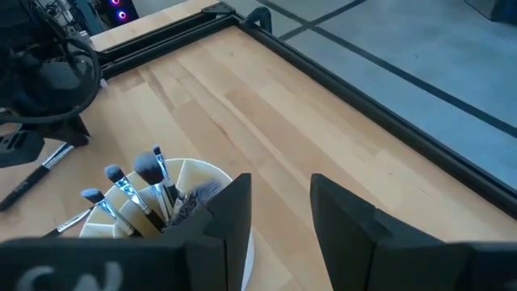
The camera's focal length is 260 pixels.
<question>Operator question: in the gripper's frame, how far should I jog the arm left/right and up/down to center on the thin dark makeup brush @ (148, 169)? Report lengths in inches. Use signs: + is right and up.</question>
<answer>[-3.8, -1.3]</answer>
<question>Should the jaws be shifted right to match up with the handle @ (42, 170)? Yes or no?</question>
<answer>No</answer>
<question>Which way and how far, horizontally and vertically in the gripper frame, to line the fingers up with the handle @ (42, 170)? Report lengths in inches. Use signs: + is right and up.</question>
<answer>[-13.0, -4.5]</answer>
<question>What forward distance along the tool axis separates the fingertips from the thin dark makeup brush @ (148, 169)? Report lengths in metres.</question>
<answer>0.088</answer>
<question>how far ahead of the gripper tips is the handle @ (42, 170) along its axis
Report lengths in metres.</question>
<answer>0.252</answer>
